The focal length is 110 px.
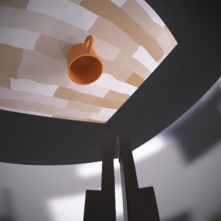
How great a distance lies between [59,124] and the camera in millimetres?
1698

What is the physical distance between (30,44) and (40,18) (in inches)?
3.08

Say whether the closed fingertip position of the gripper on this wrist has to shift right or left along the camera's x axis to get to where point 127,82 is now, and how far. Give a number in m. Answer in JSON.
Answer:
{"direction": "right", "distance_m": 0.065}

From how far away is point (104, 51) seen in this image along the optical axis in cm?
30.6

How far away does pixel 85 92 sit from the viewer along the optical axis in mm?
417

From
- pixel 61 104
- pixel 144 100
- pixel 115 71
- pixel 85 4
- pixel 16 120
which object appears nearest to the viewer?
pixel 85 4

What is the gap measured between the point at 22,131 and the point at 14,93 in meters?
1.785

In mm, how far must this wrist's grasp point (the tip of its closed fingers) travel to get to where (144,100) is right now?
1941

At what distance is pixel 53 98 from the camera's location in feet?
1.250

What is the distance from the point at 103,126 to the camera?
2.239 m

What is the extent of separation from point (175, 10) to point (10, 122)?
2766mm

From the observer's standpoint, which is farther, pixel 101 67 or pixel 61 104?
pixel 61 104

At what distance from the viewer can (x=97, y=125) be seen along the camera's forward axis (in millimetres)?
2117

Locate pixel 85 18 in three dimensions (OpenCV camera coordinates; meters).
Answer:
(-0.062, -0.238, 0.209)

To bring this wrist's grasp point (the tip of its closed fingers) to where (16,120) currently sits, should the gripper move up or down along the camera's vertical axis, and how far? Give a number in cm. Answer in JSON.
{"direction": "down", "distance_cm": 13.0}

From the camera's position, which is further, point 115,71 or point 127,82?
point 127,82

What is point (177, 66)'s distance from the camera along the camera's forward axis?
1496mm

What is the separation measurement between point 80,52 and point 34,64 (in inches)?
6.32

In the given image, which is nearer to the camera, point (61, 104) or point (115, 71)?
point (115, 71)

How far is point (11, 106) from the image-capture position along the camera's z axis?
31.7cm

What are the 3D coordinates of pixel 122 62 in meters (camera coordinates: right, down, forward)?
(0.044, -0.170, 0.361)

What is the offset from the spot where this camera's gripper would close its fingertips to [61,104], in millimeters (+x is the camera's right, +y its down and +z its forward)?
(-206, -56, 290)

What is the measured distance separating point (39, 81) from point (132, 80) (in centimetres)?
36.2

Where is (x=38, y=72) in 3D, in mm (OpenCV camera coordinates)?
(-225, -120, 278)

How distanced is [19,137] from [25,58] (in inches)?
84.94

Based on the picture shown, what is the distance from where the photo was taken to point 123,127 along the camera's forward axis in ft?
8.554

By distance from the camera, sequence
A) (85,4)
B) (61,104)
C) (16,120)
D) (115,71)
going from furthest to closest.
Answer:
(16,120) → (61,104) → (115,71) → (85,4)
